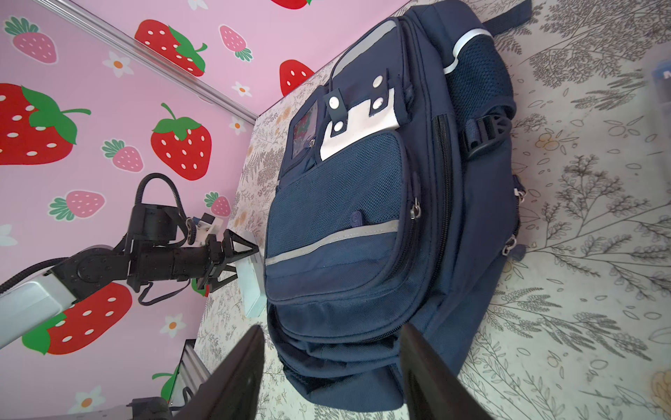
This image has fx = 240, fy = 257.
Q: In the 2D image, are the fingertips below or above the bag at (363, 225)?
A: below
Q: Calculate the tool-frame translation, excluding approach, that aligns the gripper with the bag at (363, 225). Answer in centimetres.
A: right 3.0 centimetres, down 2.1 centimetres
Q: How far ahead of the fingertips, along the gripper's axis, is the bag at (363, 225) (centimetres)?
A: approx. 11.5 centimetres
